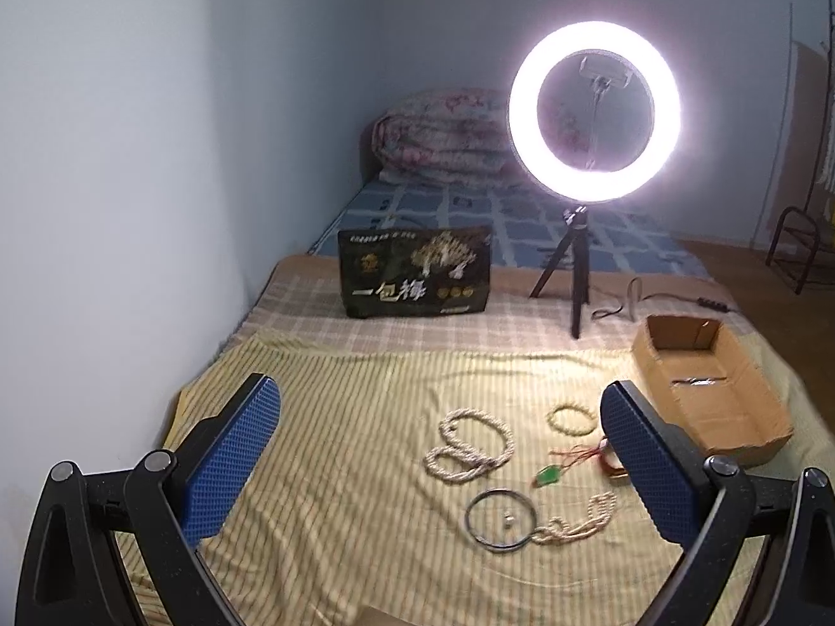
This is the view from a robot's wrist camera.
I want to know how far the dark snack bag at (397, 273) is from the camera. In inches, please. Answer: 23.8 inches
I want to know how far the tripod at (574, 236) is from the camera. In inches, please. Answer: 23.1 inches
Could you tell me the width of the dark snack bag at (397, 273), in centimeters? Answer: 14.0 centimeters
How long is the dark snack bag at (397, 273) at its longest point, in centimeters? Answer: 23.5 centimeters
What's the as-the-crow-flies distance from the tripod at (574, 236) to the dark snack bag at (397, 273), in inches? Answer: 11.1 inches
